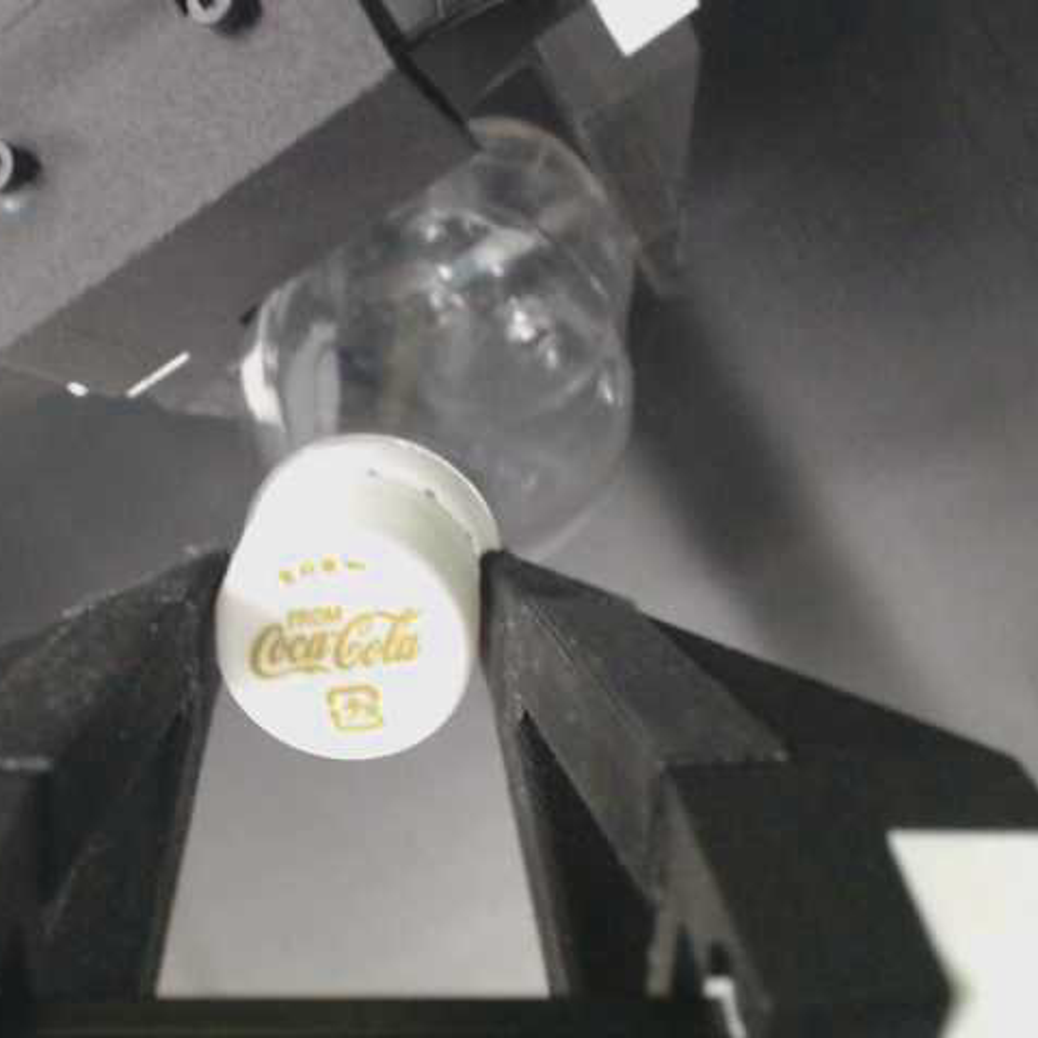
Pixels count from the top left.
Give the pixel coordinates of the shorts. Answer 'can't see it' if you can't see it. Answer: can't see it
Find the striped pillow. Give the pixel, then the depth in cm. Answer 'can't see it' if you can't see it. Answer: can't see it
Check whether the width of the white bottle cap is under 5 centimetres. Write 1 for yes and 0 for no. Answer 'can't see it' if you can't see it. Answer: 1
